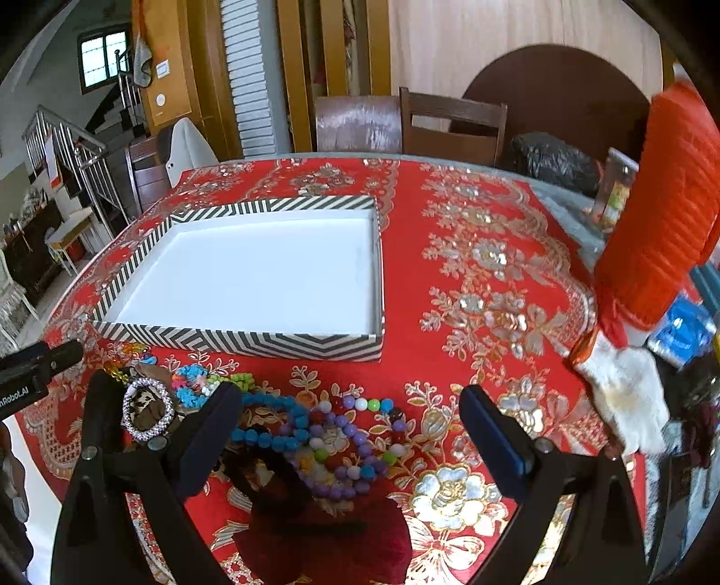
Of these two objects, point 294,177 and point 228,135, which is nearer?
point 294,177

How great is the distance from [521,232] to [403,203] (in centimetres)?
19.1

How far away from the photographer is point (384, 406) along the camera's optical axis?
18.5 cm

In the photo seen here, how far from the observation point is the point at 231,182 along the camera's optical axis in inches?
20.96

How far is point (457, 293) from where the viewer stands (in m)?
0.27

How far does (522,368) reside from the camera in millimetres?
201

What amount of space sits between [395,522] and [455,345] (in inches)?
6.00

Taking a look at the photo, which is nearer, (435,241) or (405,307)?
(405,307)

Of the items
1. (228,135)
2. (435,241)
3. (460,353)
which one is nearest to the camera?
(460,353)

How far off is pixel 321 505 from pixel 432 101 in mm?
1051

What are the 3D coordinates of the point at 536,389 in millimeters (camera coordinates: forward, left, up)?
(186, -160, -69)

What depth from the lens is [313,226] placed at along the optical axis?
0.36 metres

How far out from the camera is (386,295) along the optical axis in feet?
0.88

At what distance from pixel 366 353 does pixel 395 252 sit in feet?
0.50

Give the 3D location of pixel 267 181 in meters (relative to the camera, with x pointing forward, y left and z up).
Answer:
(0.505, 0.163, 0.258)

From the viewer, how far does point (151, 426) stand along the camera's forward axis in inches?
6.30

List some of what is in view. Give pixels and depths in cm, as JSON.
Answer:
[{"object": "striped box", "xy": [252, 341], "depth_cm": 20.3}]

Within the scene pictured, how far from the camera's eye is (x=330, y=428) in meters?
0.18
